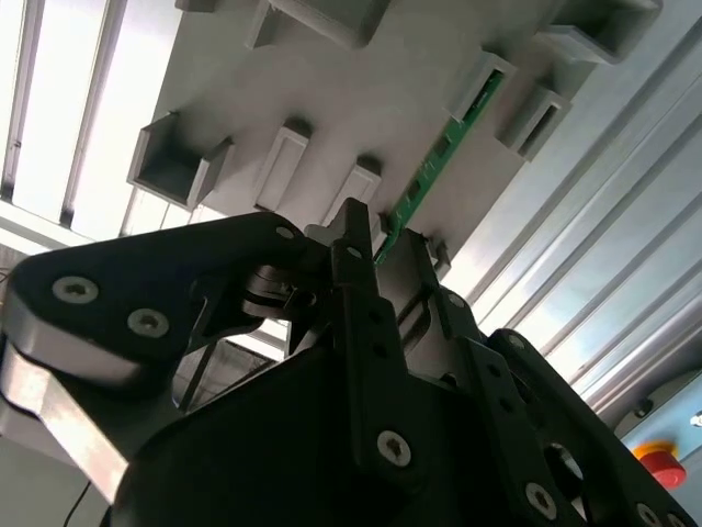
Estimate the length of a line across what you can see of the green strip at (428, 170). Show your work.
Real size ≈ 10.4 cm
Opposite edges: (389, 230), (496, 70)
Apparent size = √((496 - 389)² + (230 - 70)²) = 192 px
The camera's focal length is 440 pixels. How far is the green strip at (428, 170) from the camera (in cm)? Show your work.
Distance from the camera = focal length × real size / apparent size = 440 × 10.4 / 192 = 23.8 cm
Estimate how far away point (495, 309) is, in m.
0.32
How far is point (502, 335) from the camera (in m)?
0.12
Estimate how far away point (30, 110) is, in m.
0.26
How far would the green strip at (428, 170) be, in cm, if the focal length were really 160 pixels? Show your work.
Distance from the camera = focal length × real size / apparent size = 160 × 10.4 / 192 = 8.7 cm
